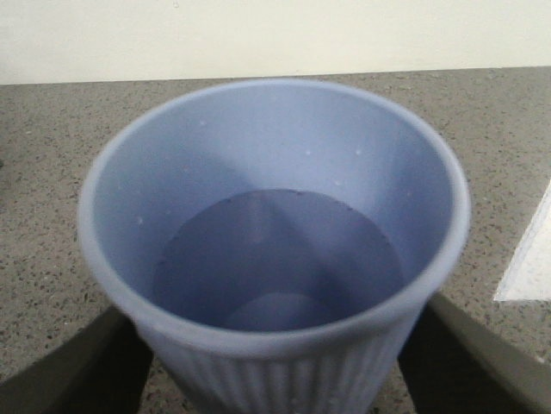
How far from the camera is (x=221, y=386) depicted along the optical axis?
77 mm

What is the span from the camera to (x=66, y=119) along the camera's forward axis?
0.327m

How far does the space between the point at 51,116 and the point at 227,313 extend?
263mm

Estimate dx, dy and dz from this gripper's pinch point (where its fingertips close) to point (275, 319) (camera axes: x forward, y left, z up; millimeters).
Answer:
(35, 2, -12)

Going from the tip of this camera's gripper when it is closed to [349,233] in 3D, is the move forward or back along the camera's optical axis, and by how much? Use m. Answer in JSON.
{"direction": "forward", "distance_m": 0.019}

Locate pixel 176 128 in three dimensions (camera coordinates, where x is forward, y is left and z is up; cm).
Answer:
(11.5, 2.8, 1.9)

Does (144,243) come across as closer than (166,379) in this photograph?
Yes

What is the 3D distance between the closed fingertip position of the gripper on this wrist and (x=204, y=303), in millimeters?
36

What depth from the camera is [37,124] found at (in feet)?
1.061

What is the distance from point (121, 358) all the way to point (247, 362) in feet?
0.123

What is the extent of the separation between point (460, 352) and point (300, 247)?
7.5 cm

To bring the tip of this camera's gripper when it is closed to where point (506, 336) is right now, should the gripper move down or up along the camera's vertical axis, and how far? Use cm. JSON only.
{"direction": "down", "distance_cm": 2.5}

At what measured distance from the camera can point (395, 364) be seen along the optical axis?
0.167 m

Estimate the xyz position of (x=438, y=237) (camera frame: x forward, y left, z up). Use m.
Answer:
(0.085, -0.032, -0.008)

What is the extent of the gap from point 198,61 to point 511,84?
0.259m

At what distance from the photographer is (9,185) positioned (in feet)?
0.881

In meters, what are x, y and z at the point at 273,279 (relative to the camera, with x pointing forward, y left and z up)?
(0.155, 0.002, -0.030)

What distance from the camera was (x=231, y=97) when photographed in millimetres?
119

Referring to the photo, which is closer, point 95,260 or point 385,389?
point 95,260

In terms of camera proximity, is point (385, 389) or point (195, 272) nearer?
point (195, 272)

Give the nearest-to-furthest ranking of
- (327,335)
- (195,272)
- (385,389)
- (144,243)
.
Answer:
1. (327,335)
2. (144,243)
3. (195,272)
4. (385,389)

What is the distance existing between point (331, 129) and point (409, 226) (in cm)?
3.5

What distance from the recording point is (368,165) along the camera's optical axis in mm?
118

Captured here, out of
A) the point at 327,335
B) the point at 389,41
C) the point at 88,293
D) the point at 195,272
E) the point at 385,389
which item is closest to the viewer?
the point at 327,335

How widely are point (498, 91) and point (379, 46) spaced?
0.335ft

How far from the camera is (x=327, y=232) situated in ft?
0.465

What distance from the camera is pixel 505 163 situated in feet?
0.868
